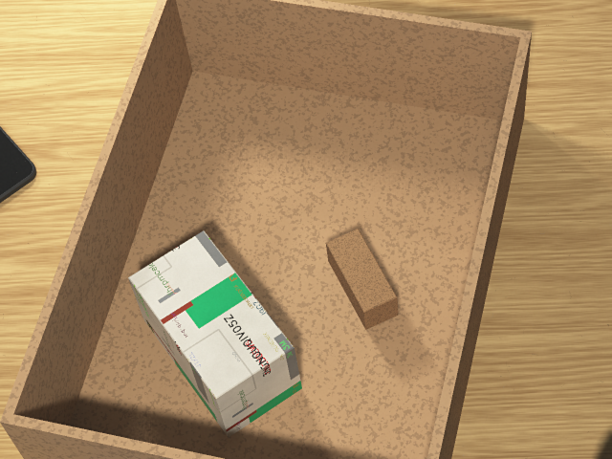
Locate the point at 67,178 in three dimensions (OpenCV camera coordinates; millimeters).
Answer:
(-203, -44, 1267)

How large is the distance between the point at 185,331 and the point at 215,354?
0.03 metres

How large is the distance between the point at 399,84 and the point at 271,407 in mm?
301

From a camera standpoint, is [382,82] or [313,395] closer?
[313,395]

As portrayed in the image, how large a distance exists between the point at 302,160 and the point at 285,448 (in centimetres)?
26.0

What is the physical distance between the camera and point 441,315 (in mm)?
1171

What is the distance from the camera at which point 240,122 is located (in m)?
1.28

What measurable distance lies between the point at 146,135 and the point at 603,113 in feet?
1.26

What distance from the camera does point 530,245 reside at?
47.24 inches

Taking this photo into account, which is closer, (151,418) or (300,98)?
(151,418)

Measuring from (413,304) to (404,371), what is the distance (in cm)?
5.9

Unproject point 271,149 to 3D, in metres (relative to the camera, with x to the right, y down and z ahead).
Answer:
(-0.030, -0.068, 1.262)

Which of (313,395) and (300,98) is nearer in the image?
(313,395)

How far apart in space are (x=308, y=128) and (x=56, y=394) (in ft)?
1.06

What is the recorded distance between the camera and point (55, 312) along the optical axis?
1075 millimetres

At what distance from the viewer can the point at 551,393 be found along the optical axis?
44.64 inches

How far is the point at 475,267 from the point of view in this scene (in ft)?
3.47

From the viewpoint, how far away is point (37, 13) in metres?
1.36

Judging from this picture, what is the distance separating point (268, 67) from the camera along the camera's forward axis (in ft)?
4.19

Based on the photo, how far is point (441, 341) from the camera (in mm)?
1160

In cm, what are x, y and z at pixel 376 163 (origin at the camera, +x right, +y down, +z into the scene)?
(5.9, -5.5, 124.7)
